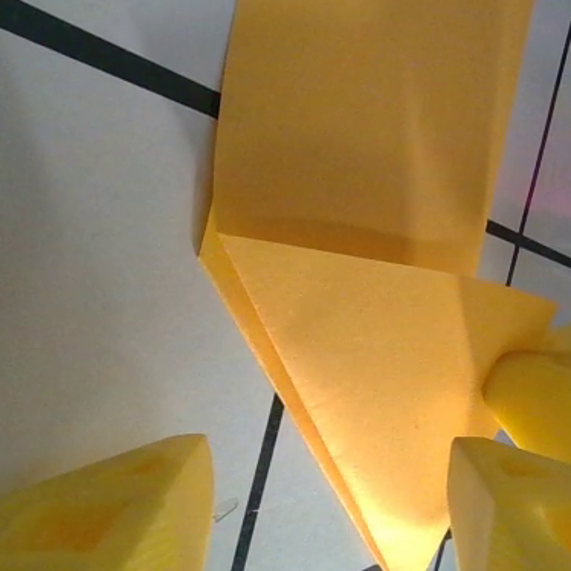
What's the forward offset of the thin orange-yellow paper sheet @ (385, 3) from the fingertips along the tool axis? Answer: approximately 0.061 m
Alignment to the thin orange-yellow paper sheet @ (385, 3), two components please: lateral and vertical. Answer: 0.012 m right, then 0.062 m up
